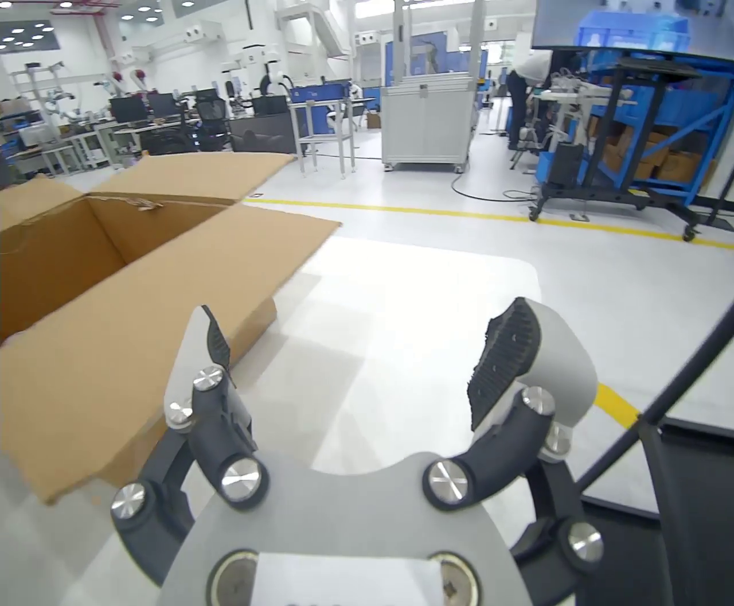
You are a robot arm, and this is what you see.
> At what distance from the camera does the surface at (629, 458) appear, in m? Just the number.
0.754
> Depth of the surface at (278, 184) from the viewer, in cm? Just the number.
337.8
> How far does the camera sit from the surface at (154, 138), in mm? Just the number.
4017
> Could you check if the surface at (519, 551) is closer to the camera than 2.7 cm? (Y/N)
N.
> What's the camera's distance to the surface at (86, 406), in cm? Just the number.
11.2
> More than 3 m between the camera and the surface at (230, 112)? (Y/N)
Y.
